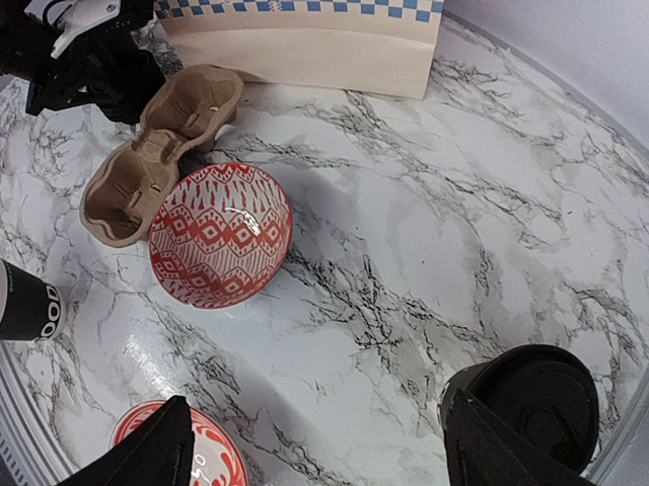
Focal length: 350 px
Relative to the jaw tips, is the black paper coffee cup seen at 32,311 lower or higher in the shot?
Higher
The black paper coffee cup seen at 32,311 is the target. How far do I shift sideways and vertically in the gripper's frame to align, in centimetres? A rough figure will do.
Left by 27 cm, down by 8 cm
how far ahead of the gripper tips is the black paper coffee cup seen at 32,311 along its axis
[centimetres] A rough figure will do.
14 cm
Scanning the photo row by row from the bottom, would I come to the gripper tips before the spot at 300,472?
No
